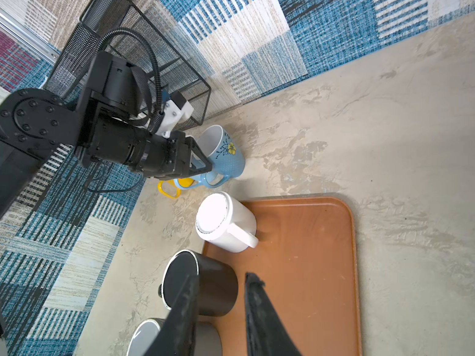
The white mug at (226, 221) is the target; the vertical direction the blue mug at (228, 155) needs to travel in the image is down.
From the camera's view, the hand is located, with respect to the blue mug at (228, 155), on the left.
